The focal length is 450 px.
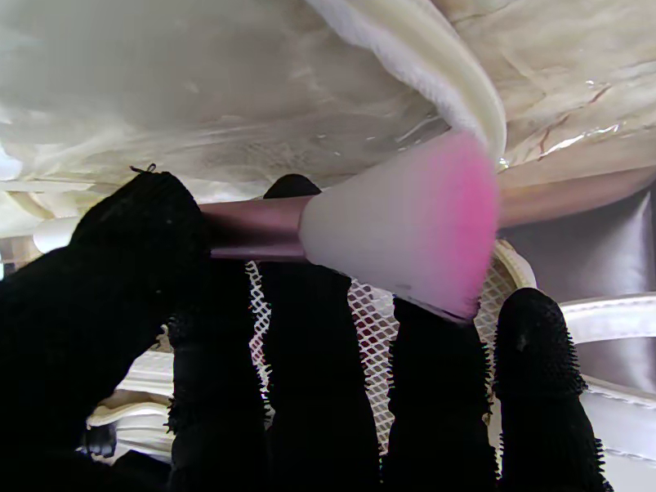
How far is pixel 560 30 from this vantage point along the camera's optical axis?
0.096 meters

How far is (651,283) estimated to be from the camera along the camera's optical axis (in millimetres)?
376

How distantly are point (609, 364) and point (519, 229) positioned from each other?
0.151 meters

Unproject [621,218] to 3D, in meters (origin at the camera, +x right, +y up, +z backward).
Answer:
(0.268, 0.025, -0.397)

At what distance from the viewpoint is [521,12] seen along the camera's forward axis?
0.288ft

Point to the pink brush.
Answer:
[399,222]

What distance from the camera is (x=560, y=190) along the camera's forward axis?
432 millimetres

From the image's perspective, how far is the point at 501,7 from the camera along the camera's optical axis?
8.5cm

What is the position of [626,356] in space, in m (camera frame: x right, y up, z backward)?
(0.262, -0.097, -0.375)

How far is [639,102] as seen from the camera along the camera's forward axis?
0.152 m

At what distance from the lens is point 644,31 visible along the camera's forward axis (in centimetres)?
10.0

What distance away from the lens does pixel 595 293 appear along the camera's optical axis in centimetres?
40.1
